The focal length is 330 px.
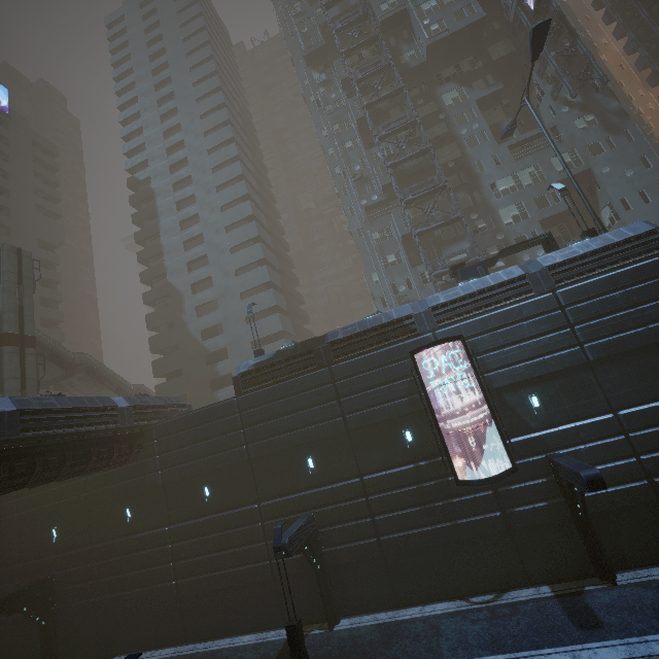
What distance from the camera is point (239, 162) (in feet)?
136

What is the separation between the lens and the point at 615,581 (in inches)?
510

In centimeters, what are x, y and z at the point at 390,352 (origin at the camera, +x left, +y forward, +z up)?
(-329, 1772, -125)

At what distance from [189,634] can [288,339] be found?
2672 centimetres

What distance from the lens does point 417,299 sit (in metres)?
32.2

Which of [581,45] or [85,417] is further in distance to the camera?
[581,45]

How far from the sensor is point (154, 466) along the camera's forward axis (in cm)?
2031

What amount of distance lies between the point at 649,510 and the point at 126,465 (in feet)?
89.6

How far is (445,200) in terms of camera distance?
31.9 m

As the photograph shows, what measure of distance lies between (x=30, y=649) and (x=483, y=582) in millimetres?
27532

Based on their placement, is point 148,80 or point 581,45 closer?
point 581,45

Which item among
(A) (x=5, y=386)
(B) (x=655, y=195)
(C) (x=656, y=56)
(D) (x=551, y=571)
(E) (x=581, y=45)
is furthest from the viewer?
(C) (x=656, y=56)

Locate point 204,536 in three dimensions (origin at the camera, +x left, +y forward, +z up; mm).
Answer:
(7089, 18672, -11757)

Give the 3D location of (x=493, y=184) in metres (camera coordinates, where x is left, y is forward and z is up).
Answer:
(-16.14, 32.38, 14.21)

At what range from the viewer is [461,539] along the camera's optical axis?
599 inches

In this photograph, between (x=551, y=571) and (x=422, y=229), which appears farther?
(x=422, y=229)

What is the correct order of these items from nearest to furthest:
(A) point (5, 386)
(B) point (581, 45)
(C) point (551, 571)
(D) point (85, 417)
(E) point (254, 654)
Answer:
1. (C) point (551, 571)
2. (E) point (254, 654)
3. (D) point (85, 417)
4. (A) point (5, 386)
5. (B) point (581, 45)

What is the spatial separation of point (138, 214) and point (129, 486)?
122ft

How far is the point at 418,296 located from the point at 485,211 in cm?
1049

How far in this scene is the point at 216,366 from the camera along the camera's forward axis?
3678 centimetres

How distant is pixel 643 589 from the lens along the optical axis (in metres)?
12.4

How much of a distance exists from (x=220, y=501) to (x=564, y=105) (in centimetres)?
4473

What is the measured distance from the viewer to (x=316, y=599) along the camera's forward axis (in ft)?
54.5
